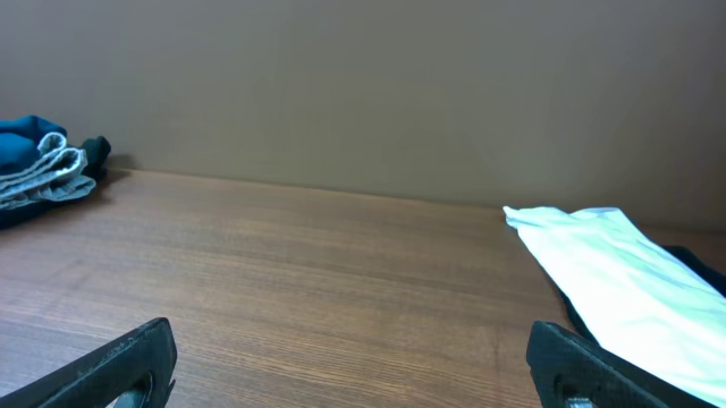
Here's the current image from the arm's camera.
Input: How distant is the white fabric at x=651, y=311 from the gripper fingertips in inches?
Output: 15.7
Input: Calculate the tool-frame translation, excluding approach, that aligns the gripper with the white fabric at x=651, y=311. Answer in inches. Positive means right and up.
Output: (11.3, -6.9)
